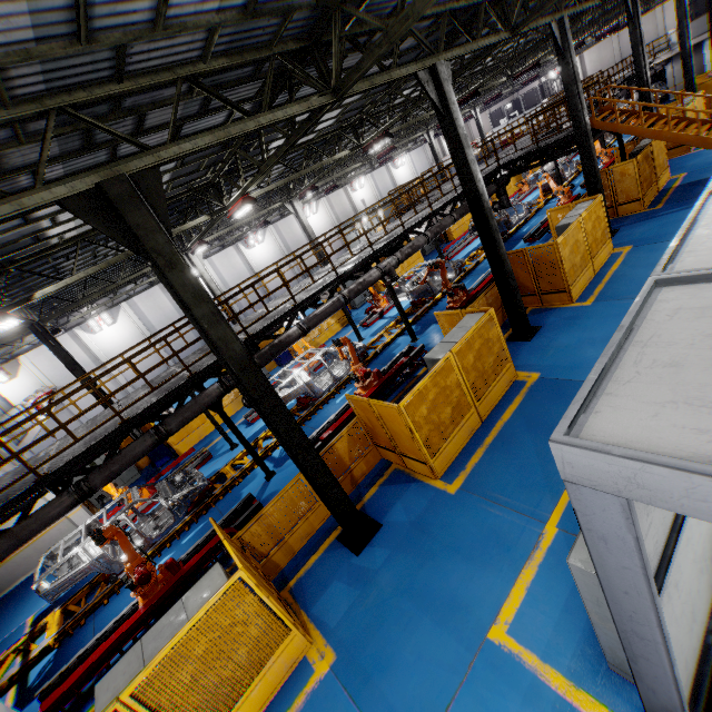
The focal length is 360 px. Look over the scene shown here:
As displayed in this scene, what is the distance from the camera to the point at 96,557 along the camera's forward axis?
9.94 m

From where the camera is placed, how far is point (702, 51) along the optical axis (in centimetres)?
2952

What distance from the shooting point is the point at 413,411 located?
7762mm

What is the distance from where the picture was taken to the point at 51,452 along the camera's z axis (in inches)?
410

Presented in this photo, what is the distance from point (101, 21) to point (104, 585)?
13.5m

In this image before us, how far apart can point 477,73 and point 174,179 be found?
21.0m

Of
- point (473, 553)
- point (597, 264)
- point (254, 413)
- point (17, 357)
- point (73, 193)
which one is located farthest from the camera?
point (17, 357)

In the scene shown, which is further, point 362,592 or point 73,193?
point 362,592

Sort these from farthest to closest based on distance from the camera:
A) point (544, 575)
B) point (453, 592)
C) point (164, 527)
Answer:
point (164, 527) → point (453, 592) → point (544, 575)

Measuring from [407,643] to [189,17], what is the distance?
969 centimetres

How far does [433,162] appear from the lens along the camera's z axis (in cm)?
5222

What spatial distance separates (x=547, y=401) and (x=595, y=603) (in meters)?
5.66

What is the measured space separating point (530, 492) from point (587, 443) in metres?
5.85

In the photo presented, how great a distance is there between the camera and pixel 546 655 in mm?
4809

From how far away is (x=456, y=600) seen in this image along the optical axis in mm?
5918

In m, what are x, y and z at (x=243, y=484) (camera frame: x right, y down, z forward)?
(-3.85, 4.38, 12.15)

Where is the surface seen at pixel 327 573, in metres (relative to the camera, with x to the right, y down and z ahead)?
(-0.60, 4.61, 7.55)

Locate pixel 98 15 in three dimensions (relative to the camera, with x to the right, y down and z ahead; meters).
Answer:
(-2.88, -3.82, 3.99)

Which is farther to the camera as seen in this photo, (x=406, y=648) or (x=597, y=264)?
(x=597, y=264)

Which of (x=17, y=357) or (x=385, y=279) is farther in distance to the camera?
(x=17, y=357)

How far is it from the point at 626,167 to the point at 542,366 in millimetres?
11788

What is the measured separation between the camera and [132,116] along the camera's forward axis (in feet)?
20.7

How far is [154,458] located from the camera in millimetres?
16469
